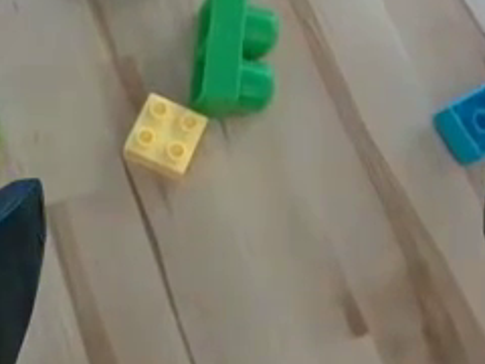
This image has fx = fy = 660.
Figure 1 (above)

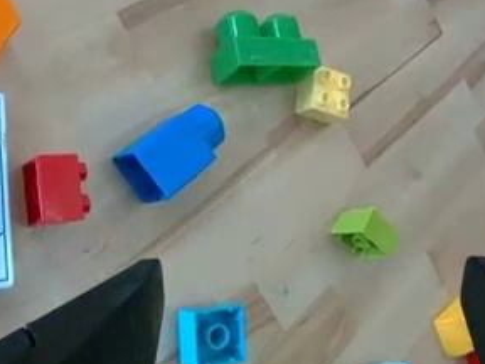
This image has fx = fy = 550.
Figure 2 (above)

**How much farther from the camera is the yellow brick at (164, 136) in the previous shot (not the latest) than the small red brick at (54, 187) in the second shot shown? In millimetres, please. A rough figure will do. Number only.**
71

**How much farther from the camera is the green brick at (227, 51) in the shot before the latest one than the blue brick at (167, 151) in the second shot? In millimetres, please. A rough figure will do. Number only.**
47

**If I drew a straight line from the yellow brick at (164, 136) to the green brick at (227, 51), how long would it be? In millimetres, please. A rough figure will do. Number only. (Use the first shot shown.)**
53

